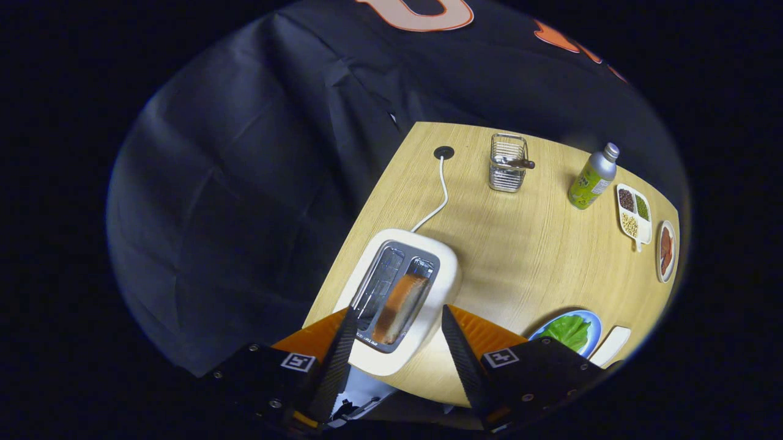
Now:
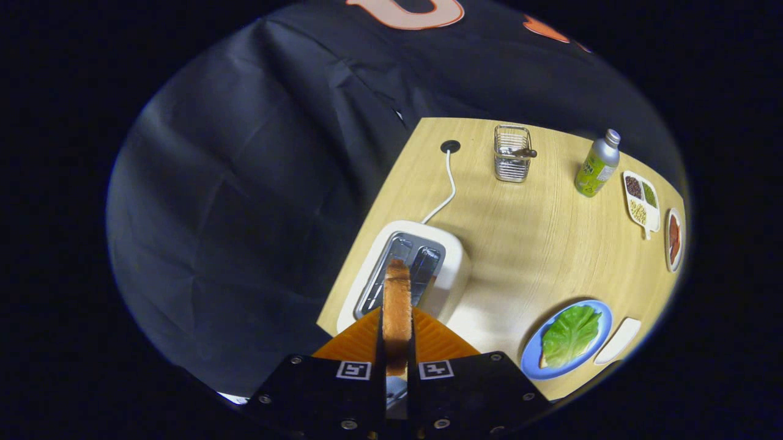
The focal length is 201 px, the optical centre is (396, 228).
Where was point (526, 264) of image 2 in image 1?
[518, 274]
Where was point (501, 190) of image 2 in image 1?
[494, 199]
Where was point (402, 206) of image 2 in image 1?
[393, 212]
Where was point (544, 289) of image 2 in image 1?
[534, 299]
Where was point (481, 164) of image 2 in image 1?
[474, 172]
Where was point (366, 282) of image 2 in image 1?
[355, 291]
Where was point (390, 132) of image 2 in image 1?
[383, 134]
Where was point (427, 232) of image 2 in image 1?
[420, 242]
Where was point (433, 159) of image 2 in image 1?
[426, 164]
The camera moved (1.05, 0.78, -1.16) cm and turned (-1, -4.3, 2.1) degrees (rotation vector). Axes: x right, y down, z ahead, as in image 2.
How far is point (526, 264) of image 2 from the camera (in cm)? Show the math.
Match in image 1: (518, 274)
Lens distortion: too large to triangulate
Depth by eye ≈ 31.5 cm
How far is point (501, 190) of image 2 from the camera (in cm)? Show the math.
Match in image 1: (494, 199)
Lens distortion: too large to triangulate
Depth by eye ≈ 39.2 cm
